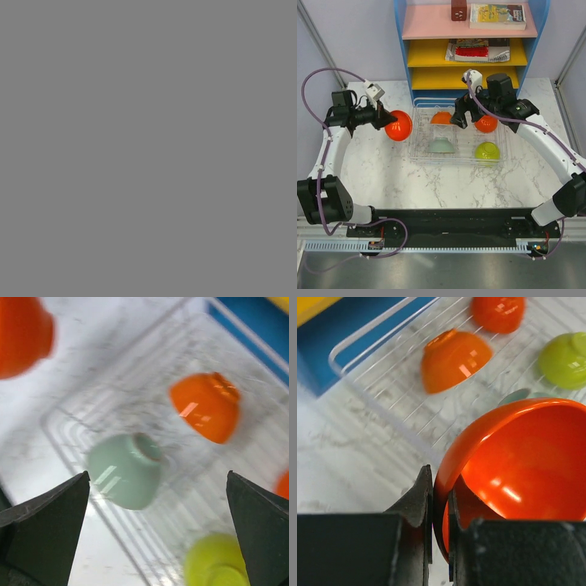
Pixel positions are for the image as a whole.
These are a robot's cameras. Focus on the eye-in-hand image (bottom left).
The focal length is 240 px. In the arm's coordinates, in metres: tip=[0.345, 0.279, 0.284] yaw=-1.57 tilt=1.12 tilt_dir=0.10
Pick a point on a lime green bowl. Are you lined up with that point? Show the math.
Lime green bowl: at (218, 567)
Spot straight below the gripper: (192, 496)
Error right in the picture ≈ 0.036 m
Error up in the picture ≈ -0.092 m
Picture right, in the arm's axes = (cos(yaw), sin(yaw)) = (cos(-1.57), sin(-1.57)) = (0.001, -1.000)
Picture up, in the arm's axes = (-sin(yaw), cos(yaw)) = (1.000, 0.001)
Move = error right × picture right + error up × picture up = 0.036 × (0.001, -1.000) + (-0.092) × (1.000, 0.001) = (-0.092, -0.036) m
Goal = tip + move = (0.345, 0.279) + (-0.092, -0.036) = (0.253, 0.243) m
Length of the move = √((-0.092)² + (-0.036)²) = 0.099 m
Lined up (within 0.02 m)? 0.099 ≥ 0.02, so no
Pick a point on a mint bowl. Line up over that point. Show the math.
Mint bowl: at (125, 471)
Spot straight below the gripper: (192, 496)
Error right in the picture ≈ -0.071 m
Error up in the picture ≈ 0.027 m
Picture right, in the arm's axes = (cos(yaw), sin(yaw)) = (cos(-1.57), sin(-1.57)) = (0.001, -1.000)
Picture up, in the arm's axes = (-sin(yaw), cos(yaw)) = (1.000, 0.001)
Move = error right × picture right + error up × picture up = -0.071 × (0.001, -1.000) + 0.027 × (1.000, 0.001) = (0.027, 0.071) m
Goal = tip + move = (0.345, 0.279) + (0.027, 0.071) = (0.372, 0.350) m
Length of the move = √(0.027² + 0.071²) = 0.076 m
Lined up before the move (within 0.02 m)? 0.076 ≥ 0.02, so no
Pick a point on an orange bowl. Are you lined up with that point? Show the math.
Orange bowl: at (206, 406)
Spot straight below the gripper: (192, 496)
Error right in the picture ≈ 0.032 m
Error up in the picture ≈ 0.110 m
Picture right, in the arm's axes = (cos(yaw), sin(yaw)) = (cos(-1.57), sin(-1.57)) = (0.001, -1.000)
Picture up, in the arm's axes = (-sin(yaw), cos(yaw)) = (1.000, 0.001)
Move = error right × picture right + error up × picture up = 0.032 × (0.001, -1.000) + 0.110 × (1.000, 0.001) = (0.110, -0.032) m
Goal = tip + move = (0.345, 0.279) + (0.110, -0.032) = (0.455, 0.247) m
Length of the move = √(0.110² + (-0.032)²) = 0.115 m
Lined up (within 0.02 m)? 0.115 ≥ 0.02, so no
